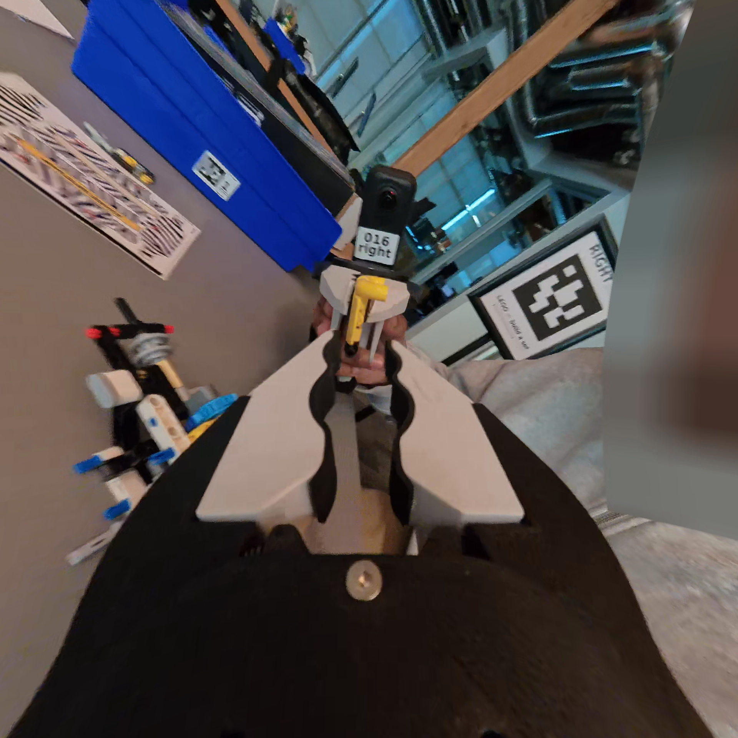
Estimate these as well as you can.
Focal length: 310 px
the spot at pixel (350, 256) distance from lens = 52.5 cm
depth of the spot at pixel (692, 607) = 20.1 cm
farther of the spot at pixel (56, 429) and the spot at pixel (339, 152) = the spot at pixel (339, 152)
